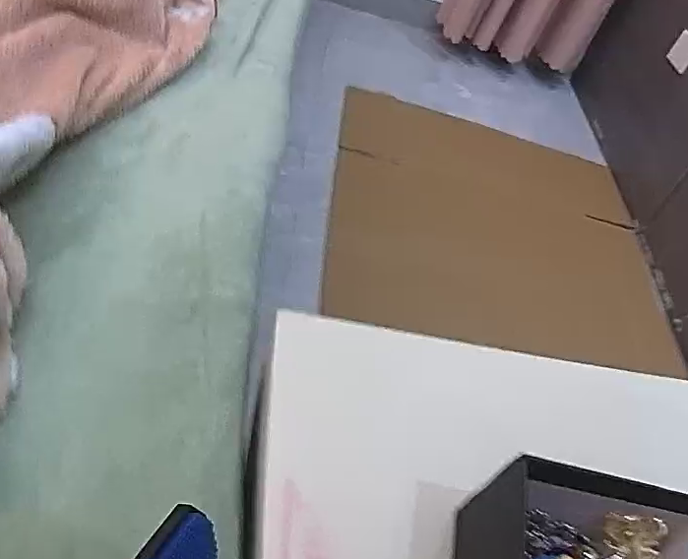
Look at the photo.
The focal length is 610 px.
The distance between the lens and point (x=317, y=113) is 122.9 centimeters.
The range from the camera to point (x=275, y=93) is 44.7 centimeters.
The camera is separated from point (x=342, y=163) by 113.5 centimeters.
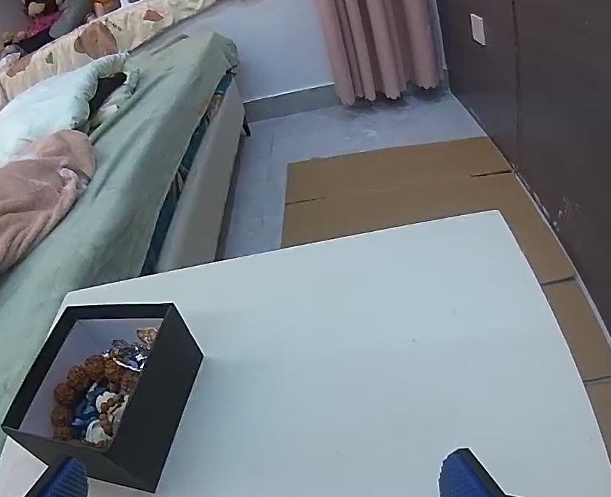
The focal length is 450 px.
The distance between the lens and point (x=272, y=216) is 128.7 centimeters.
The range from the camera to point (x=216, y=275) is 40.3 centimeters.
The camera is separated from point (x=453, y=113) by 158.4 centimeters.
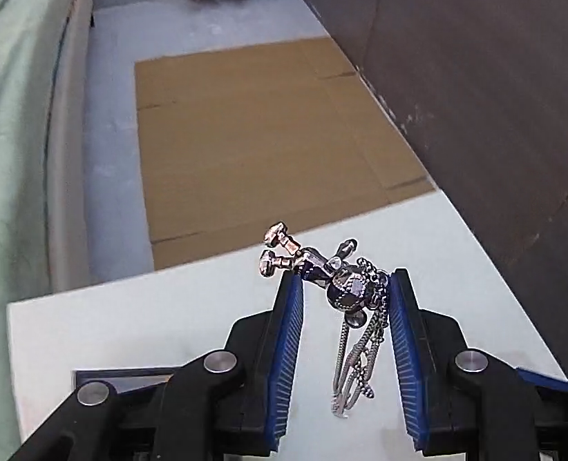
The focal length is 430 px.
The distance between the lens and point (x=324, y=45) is 136.1 centimeters.
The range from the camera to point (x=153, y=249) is 89.7 centimeters.
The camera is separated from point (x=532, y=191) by 71.6 centimeters.
